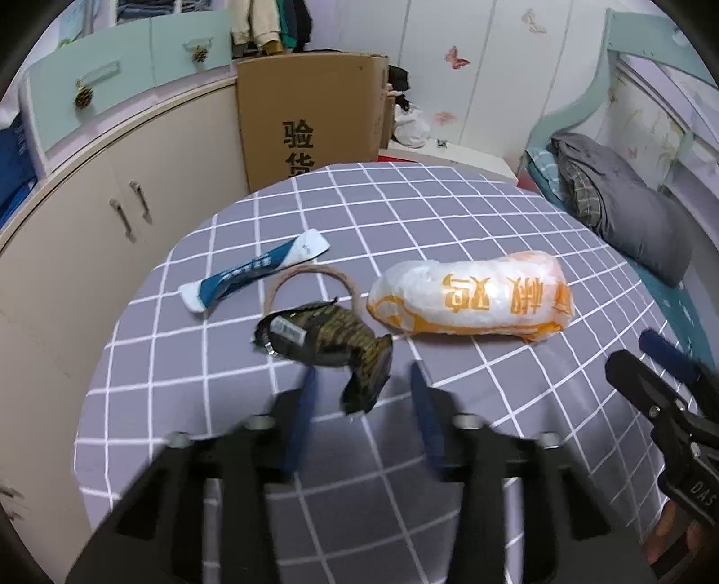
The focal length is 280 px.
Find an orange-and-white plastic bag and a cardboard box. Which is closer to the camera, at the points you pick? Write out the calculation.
Orange-and-white plastic bag: pixel (472, 297), depth ≈ 12.6 cm
Cardboard box: pixel (310, 112), depth ≈ 69.1 cm
Comparison: 12.6 < 69.1
Closer to the camera: orange-and-white plastic bag
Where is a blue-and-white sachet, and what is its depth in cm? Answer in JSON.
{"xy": [256, 272], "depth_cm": 16.6}
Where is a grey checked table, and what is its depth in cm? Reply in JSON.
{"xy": [450, 216], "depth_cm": 23.8}
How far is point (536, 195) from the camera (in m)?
0.299
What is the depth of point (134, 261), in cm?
50.3
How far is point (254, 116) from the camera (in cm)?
70.8
